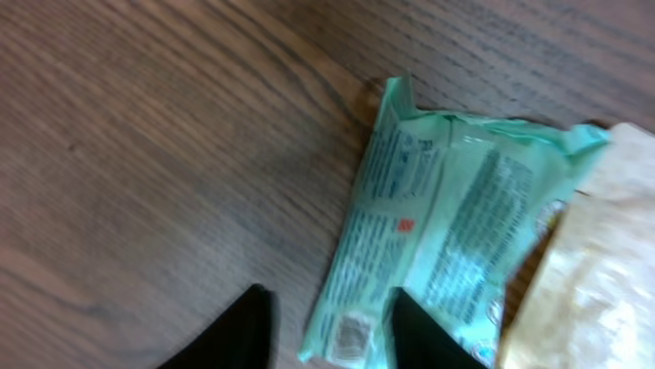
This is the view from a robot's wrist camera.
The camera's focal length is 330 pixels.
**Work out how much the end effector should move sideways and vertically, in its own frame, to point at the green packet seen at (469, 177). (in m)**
Move 0.049 metres right and 0.025 metres up.

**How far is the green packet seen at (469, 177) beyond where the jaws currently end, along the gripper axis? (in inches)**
1.3 inches more.

